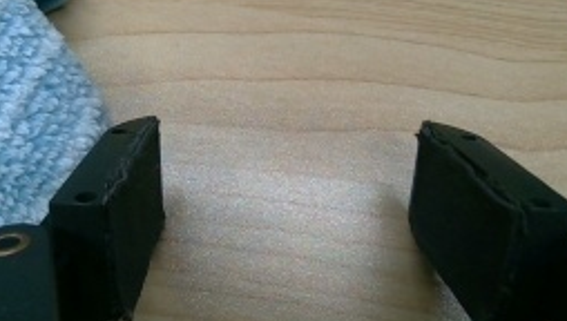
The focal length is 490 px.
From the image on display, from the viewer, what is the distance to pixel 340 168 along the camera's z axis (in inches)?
4.47

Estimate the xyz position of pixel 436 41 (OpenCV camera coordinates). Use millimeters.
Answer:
(41, -32, 133)

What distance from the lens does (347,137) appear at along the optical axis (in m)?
0.117

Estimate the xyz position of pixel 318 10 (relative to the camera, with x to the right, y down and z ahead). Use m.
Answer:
(0.009, -0.042, 0.136)

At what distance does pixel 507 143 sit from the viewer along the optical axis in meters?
0.120

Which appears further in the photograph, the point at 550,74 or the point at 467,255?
the point at 550,74

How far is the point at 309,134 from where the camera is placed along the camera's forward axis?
0.117 m

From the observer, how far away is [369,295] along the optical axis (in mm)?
101

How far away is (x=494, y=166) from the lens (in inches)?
3.05

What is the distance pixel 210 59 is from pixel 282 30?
22mm

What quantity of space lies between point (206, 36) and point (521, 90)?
8.3 centimetres

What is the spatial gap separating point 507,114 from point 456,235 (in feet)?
0.185

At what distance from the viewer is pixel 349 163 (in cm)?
11.4

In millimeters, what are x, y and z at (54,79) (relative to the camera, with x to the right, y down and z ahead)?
(-46, -16, 94)

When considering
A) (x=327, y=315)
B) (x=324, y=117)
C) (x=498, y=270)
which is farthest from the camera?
(x=324, y=117)

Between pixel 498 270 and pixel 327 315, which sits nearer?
pixel 498 270

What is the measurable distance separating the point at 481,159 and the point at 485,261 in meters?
0.016

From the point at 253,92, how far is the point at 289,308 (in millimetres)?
53

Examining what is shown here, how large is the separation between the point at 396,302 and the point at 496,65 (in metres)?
0.070

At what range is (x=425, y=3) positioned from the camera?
14.0 centimetres

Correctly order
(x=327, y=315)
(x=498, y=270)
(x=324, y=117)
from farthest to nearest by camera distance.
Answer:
1. (x=324, y=117)
2. (x=327, y=315)
3. (x=498, y=270)

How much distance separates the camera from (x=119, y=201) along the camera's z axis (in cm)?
6.7
